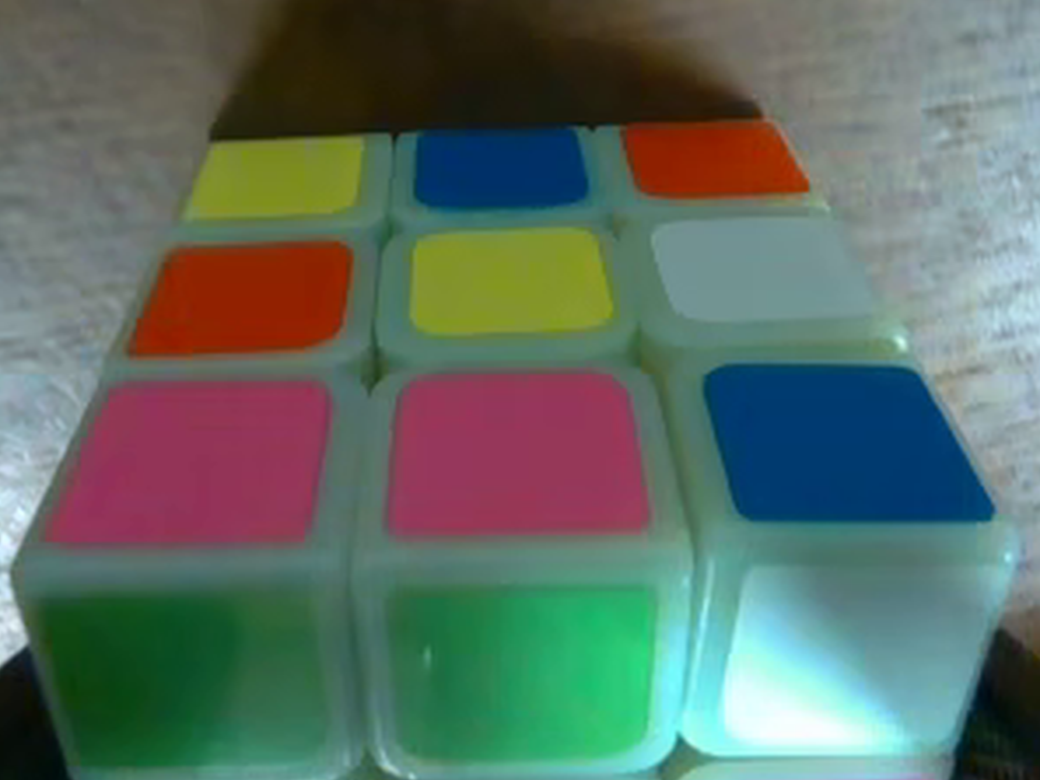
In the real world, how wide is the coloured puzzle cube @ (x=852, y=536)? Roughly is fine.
Approximately 0.02 m
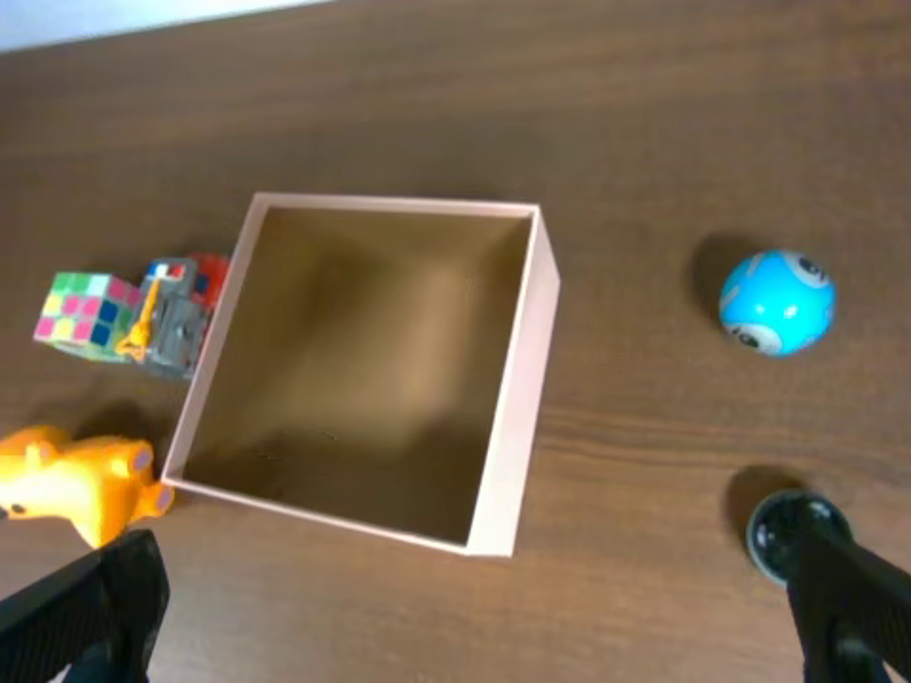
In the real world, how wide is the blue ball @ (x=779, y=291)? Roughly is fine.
Approximately 0.06 m
